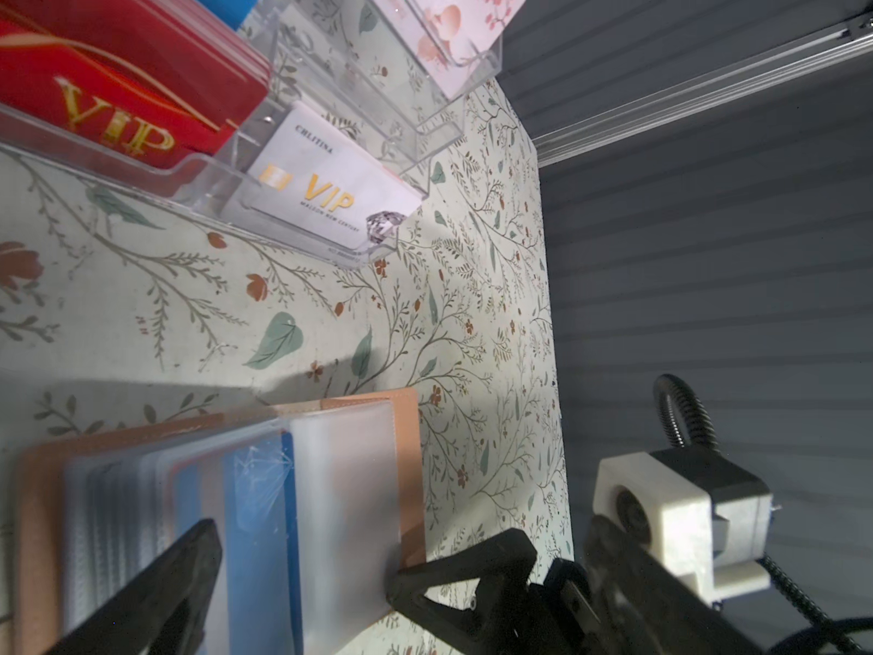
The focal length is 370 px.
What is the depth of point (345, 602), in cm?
16.2
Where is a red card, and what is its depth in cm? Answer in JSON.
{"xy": [114, 113], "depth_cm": 10.6}
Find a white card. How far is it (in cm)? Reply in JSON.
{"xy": [324, 181], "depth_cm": 16.0}
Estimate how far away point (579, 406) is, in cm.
65.4
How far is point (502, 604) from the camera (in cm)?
19.3
